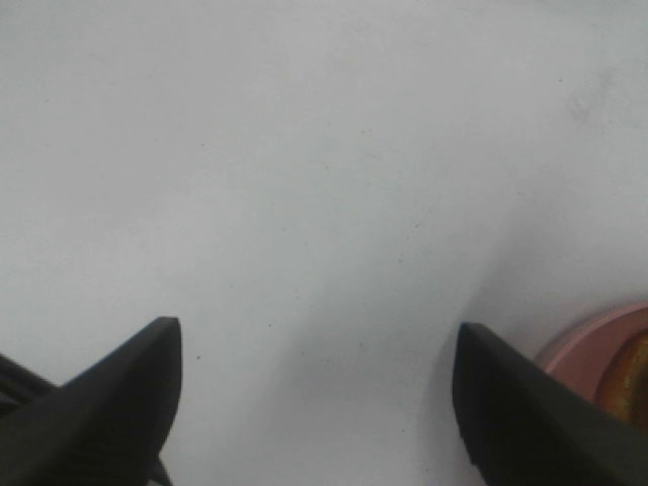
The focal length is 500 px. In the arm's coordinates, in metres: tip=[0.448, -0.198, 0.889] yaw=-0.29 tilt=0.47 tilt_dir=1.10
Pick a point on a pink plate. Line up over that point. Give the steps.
Pink plate: at (587, 349)
Where the gripper would land: (293, 311)
Gap right in the picture ≈ 0.149 m
Gap up in the picture ≈ -0.018 m
Picture right, in the arm's axes = (cos(yaw), sin(yaw)) = (cos(-0.29), sin(-0.29)) = (0.958, -0.286)
Picture up, in the arm's axes = (-sin(yaw), cos(yaw)) = (0.286, 0.958)
Move = gap right × picture right + gap up × picture up = 0.149 × (0.958, -0.286) + (-0.018) × (0.286, 0.958) = (0.138, -0.060) m
Goal = tip + move = (0.448, -0.198) + (0.138, -0.060) = (0.586, -0.258) m
Distance to move = √(0.138² + (-0.060)²) = 0.150 m
Lined up to begin with (within 0.02 m)? 0.150 ≥ 0.02, so no
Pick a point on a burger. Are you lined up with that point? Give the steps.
Burger: at (633, 378)
Where the gripper would land: (293, 311)
Gap right in the picture ≈ 0.163 m
Gap up in the picture ≈ -0.030 m
Picture right, in the arm's axes = (cos(yaw), sin(yaw)) = (cos(-0.29), sin(-0.29)) = (0.958, -0.286)
Picture up, in the arm's axes = (-sin(yaw), cos(yaw)) = (0.286, 0.958)
Move = gap right × picture right + gap up × picture up = 0.163 × (0.958, -0.286) + (-0.030) × (0.286, 0.958) = (0.148, -0.075) m
Goal = tip + move = (0.448, -0.198) + (0.148, -0.075) = (0.596, -0.273) m
Distance to move = √(0.148² + (-0.075)²) = 0.166 m
Lined up (within 0.02 m)? 0.166 ≥ 0.02, so no
